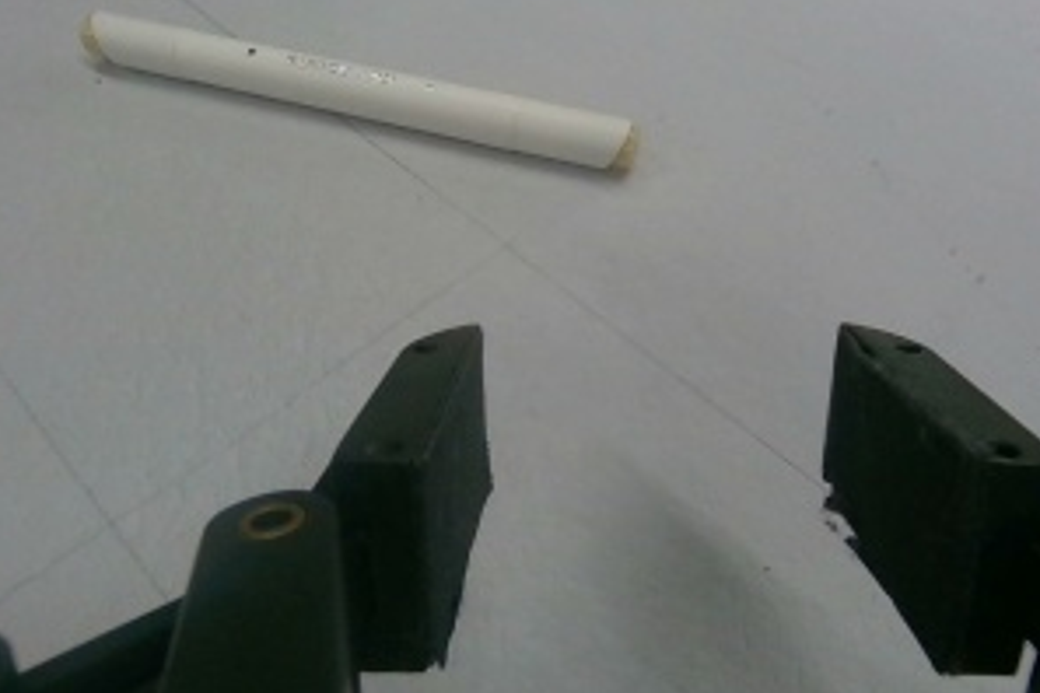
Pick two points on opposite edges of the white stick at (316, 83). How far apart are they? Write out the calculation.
Physical span ≈ 14.5 cm
Opposite edges: (81, 35), (633, 149)
Apparent span = √((633 - 81)² + (149 - 35)²) = 564 px
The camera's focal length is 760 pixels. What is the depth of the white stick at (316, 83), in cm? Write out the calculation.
Distance = focal length × physical span / apparent span = 760 × 14.5 / 564 = 19.5 cm
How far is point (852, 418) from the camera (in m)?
0.094
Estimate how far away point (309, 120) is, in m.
0.192
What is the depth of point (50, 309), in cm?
15.4
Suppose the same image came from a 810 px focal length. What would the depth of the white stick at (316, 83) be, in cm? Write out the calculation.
Distance = focal length × physical span / apparent span = 810 × 14.5 / 564 = 20.8 cm
